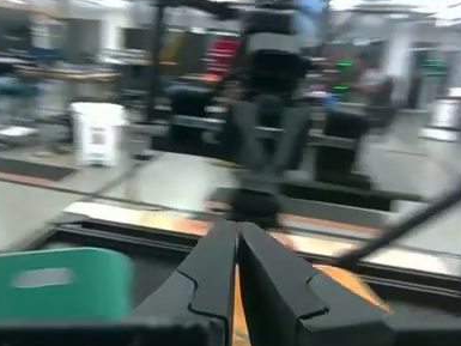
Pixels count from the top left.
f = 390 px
- the teal bin at 25,287 in-plane gripper correction: left 20.7 cm, down 21.6 cm
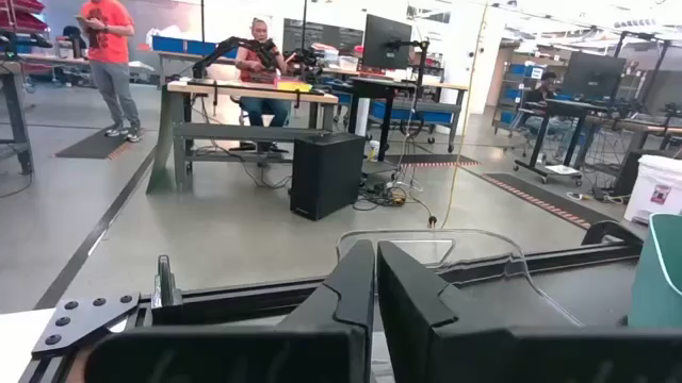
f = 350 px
- the teal bin at 656,288 in-plane gripper correction: right 26.2 cm, down 12.3 cm
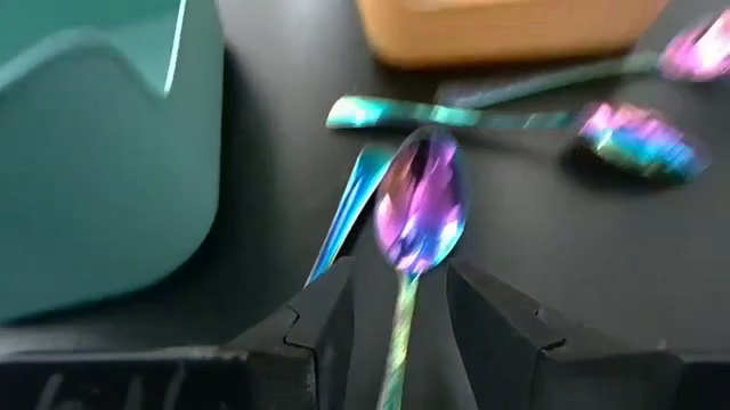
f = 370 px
- the teal bin at 112,62 in-plane gripper correction: left 8.6 cm, up 5.9 cm
